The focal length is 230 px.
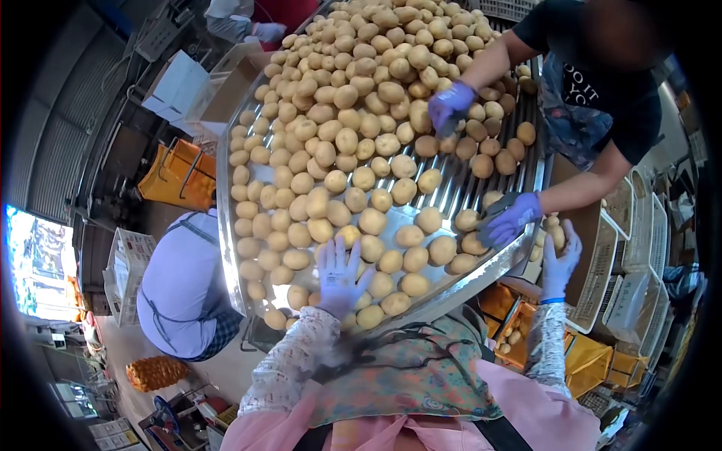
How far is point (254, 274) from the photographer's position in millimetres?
595

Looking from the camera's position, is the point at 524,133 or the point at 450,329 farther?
the point at 524,133

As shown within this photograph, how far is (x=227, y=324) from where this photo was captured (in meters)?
0.712

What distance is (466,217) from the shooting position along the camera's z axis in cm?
48.4

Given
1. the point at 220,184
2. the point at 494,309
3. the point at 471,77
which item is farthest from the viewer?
the point at 494,309

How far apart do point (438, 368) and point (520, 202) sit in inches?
13.92

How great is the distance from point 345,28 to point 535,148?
25.68 inches

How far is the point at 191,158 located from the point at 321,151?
86.7 centimetres

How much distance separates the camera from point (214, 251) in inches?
27.09

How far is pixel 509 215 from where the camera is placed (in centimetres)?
39.8

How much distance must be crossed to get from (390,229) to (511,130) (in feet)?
1.544

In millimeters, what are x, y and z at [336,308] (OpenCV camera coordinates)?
(-52, 189, 463)

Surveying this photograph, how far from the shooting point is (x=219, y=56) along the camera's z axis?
187.8 centimetres

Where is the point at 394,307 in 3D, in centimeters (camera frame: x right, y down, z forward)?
(7.6, 19.8, 49.4)

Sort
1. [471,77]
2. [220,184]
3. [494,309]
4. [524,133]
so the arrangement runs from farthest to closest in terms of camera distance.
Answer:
[494,309], [220,184], [524,133], [471,77]

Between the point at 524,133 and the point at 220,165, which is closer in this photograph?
the point at 524,133

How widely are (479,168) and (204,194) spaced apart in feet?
4.754

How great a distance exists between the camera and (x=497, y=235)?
0.419 metres

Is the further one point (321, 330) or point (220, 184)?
point (220, 184)

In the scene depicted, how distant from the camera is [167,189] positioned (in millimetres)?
970

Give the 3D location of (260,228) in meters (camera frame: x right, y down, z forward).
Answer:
(-0.278, 0.026, 0.598)

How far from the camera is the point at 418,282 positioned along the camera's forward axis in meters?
0.499

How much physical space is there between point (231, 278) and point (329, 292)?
323mm
